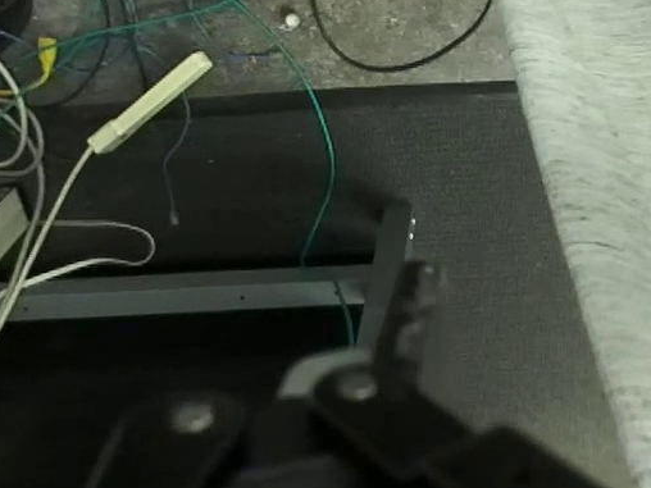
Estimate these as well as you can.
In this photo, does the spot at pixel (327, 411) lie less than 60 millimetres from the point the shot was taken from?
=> No.
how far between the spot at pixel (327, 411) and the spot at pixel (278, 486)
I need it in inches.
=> ~0.4 inches.
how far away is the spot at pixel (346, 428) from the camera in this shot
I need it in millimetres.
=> ~111 millimetres.
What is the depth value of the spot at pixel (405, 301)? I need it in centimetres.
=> ~14.0 centimetres.
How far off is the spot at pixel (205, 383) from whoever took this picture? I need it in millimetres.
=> ~1533 millimetres.
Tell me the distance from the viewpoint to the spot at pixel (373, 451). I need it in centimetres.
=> ~10.6 centimetres.
